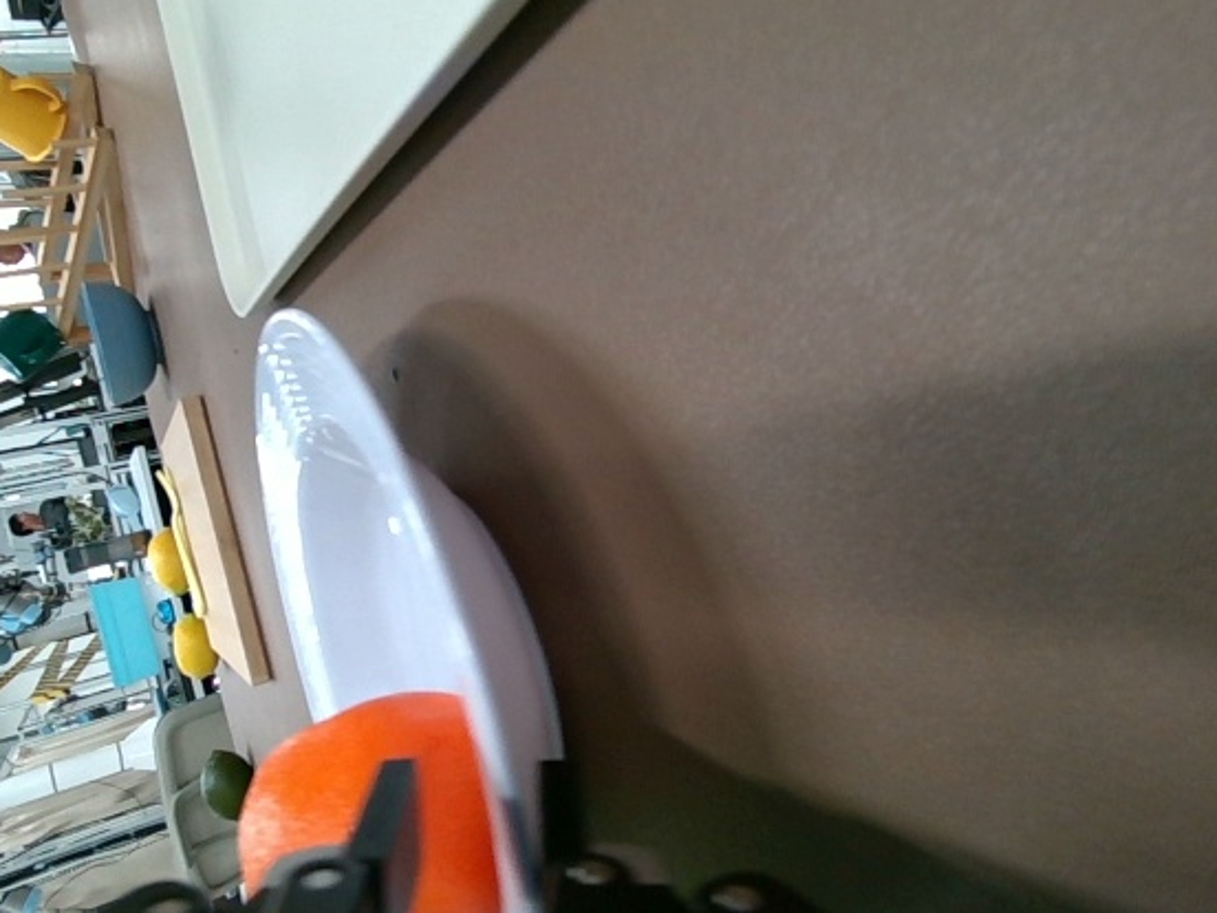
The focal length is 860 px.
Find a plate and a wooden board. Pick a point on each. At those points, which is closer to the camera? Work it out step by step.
Plate: pixel (402, 600), depth ≈ 28.2 cm
Wooden board: pixel (186, 446), depth ≈ 72.5 cm
Comparison: 28.2 < 72.5
Closer to the camera: plate
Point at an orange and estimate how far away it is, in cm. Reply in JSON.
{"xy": [309, 792], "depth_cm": 17.9}
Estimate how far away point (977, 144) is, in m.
0.091
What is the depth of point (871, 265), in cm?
10.5
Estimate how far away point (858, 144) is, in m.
0.103
